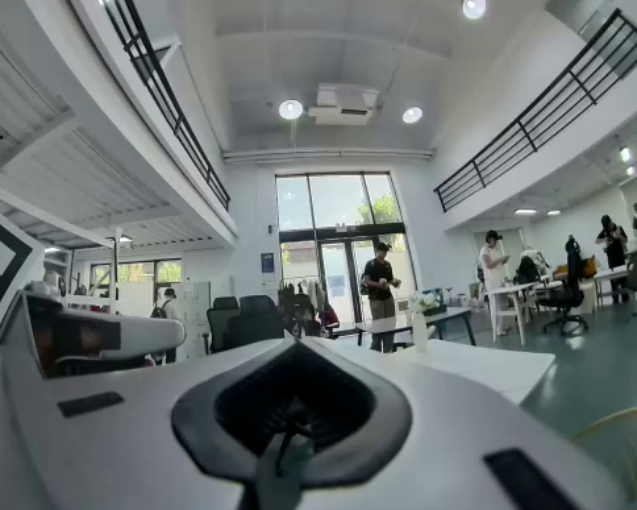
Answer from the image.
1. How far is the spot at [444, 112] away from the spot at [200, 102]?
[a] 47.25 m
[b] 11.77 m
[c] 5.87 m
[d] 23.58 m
[c]
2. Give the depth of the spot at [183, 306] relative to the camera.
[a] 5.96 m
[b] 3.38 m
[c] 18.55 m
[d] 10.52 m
[b]
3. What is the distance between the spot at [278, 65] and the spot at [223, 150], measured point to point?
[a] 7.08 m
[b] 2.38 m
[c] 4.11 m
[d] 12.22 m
[b]
